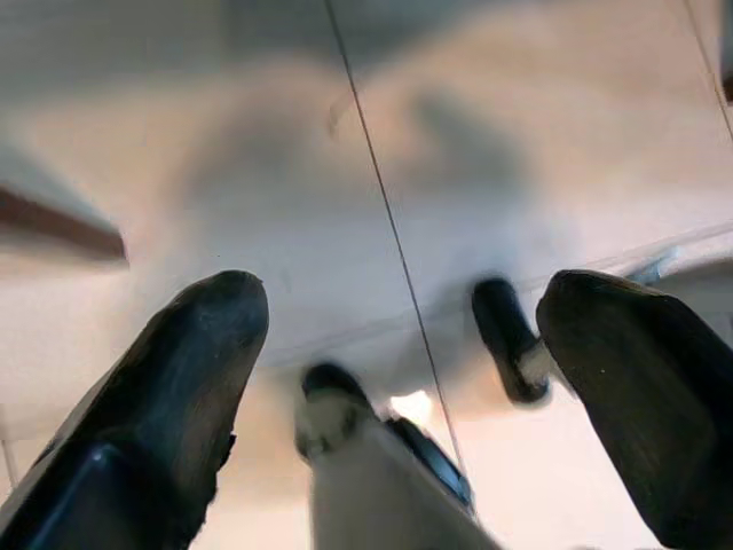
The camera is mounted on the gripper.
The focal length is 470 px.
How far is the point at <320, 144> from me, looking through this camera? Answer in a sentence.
The estimated depth of the point at <320, 144> from the camera is 629mm.
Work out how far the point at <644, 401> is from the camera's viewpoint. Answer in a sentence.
The distance between the lens and the point at <644, 401> is 70mm.
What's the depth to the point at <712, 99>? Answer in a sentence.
The estimated depth of the point at <712, 99> from the camera is 786mm.
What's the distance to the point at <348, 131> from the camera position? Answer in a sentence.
The distance from the camera to the point at <348, 131> comes out to 637mm.
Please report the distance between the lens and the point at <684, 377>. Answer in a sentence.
Relative to the camera, the point at <684, 377> sits at a depth of 63mm.
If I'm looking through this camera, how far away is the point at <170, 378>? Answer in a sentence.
From the viewpoint of this photo, the point at <170, 378> is 63mm away.
